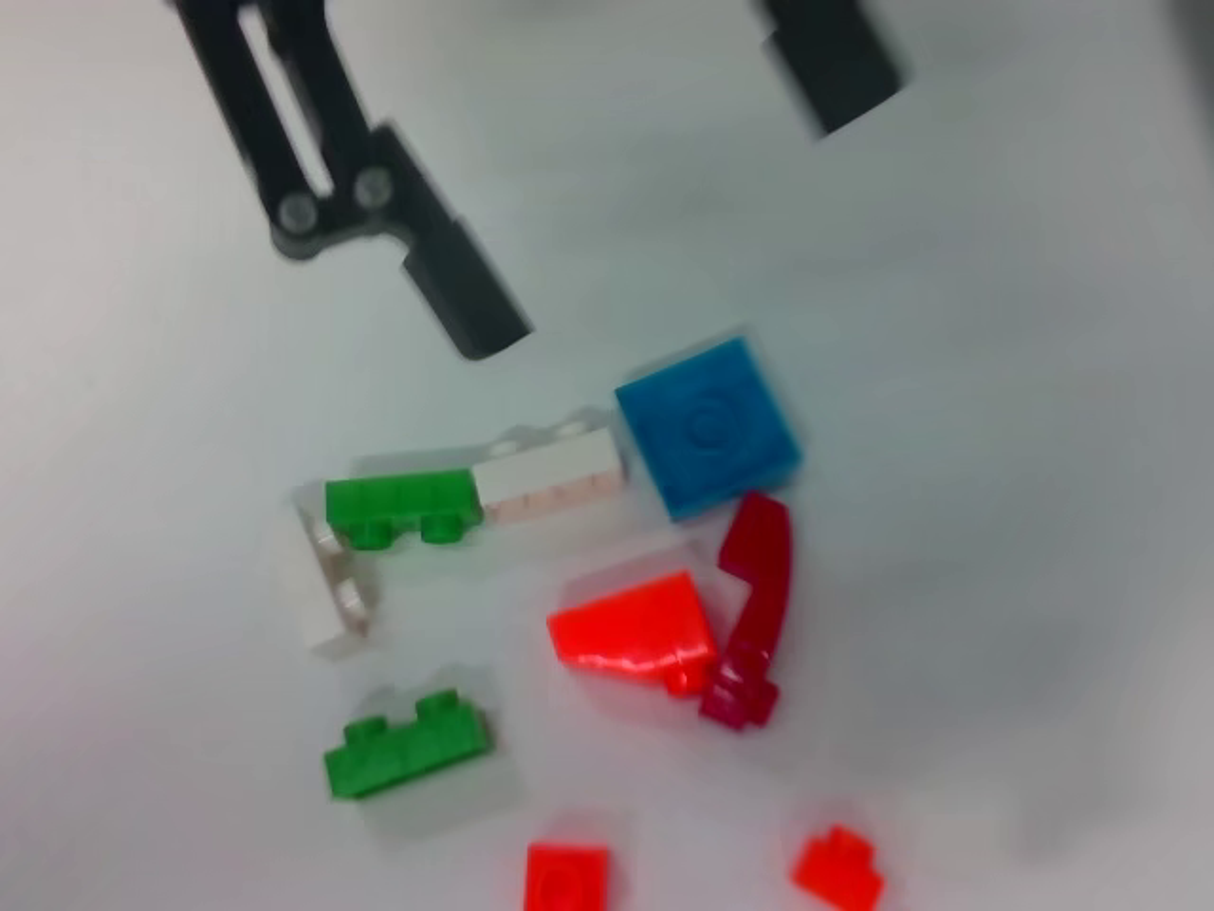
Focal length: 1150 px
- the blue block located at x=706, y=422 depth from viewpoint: 0.255 m.
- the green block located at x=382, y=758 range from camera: 0.234 m.
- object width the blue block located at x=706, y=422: 0.031 m.
